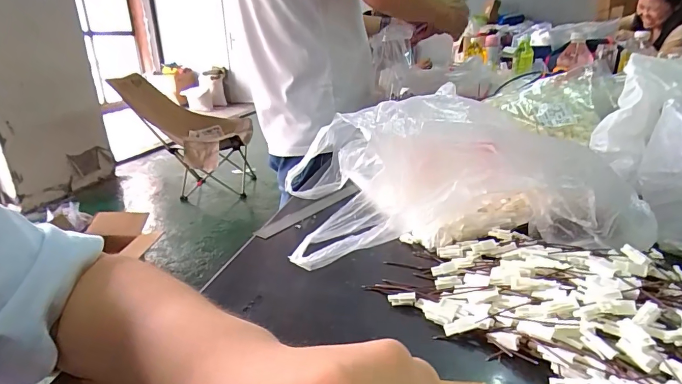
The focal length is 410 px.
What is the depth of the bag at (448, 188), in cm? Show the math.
Edge pixels: (289, 256), (656, 232)
Actual size ≈ 39.9 cm
Apparent size = sqrt((656 - 289)^2 + (256 - 232)^2) = 368 px
Distance from the camera = focal length * actual size / apparent size = 410 * 39.9 / 368 = 44.5 cm
